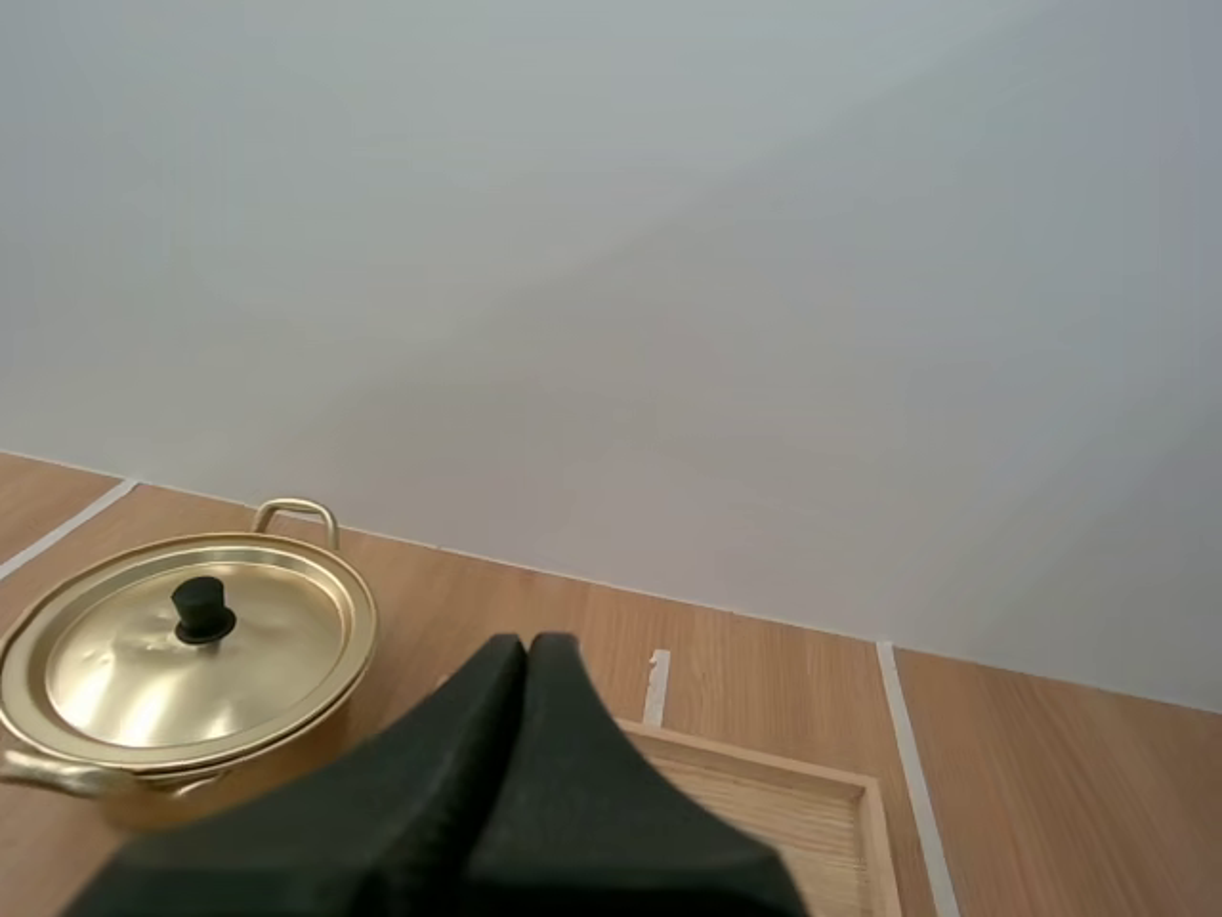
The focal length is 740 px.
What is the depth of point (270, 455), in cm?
56.8
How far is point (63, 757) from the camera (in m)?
0.299
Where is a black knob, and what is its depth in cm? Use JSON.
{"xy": [205, 619], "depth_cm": 36.0}
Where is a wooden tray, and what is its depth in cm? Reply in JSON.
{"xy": [816, 812], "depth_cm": 40.6}
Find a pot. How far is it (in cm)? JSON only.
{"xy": [180, 679], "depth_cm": 34.4}
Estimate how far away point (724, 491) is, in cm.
51.8
